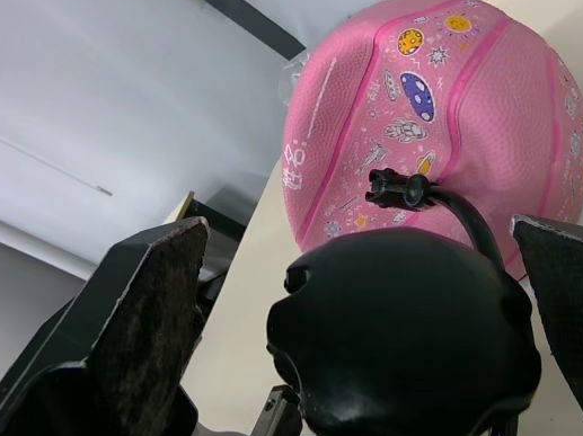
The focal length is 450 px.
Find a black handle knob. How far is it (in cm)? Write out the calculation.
Pixel: (403, 343)
Endpoints: (272, 309), (540, 375)
Size in the image = √((540 - 272)² + (375 - 309)²) = 276 px
Physical size ≈ 4.3 cm
Depth = focal length × physical size / size in the image = 450 × 4.3 / 276 = 7.0 cm
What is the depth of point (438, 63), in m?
0.185
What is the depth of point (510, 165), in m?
0.177
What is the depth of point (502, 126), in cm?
17.5
